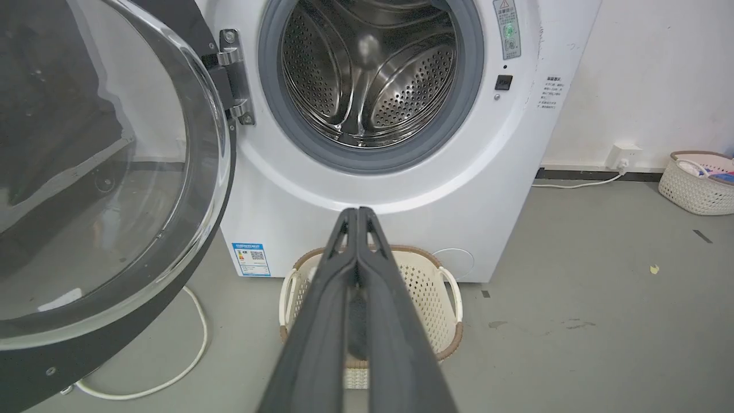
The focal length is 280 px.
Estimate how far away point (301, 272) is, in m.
0.552
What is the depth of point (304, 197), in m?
0.533
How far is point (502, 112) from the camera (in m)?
0.444
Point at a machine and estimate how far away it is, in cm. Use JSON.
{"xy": [238, 116], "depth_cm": 43.1}
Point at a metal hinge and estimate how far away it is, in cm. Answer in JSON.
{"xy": [230, 59], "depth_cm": 39.3}
